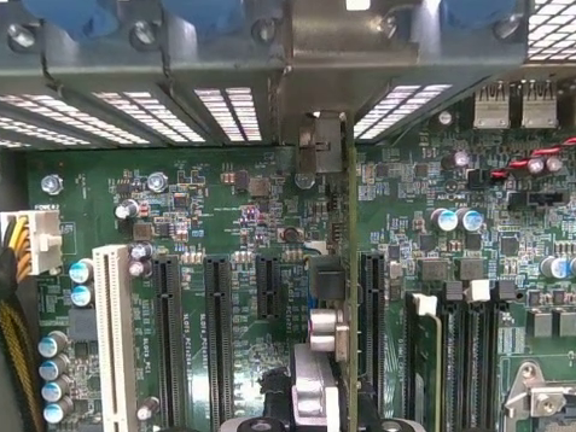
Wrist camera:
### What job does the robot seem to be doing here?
Inserting or removing an expansion card

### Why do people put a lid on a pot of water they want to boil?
To trap heat so it boils faster

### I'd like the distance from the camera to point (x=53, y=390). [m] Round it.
0.19

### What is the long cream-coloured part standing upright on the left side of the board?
It is a PCI expansion slot on the circuit board.

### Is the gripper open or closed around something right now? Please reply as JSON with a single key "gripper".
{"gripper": "closed"}

